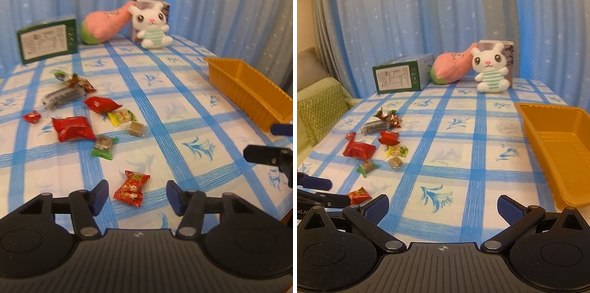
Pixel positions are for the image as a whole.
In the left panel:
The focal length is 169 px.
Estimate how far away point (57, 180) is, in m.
0.203
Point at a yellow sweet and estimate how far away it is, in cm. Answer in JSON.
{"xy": [122, 116], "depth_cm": 27.8}
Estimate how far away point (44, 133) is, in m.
0.253
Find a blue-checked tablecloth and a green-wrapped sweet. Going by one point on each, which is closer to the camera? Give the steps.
Blue-checked tablecloth: at (165, 106), depth: about 32.6 cm
Green-wrapped sweet: at (103, 145), depth: about 23.1 cm
Compare the depths: 23.1 < 32.6
Closer: green-wrapped sweet
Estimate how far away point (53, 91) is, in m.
0.298
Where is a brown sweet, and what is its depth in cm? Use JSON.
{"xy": [136, 130], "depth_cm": 26.3}
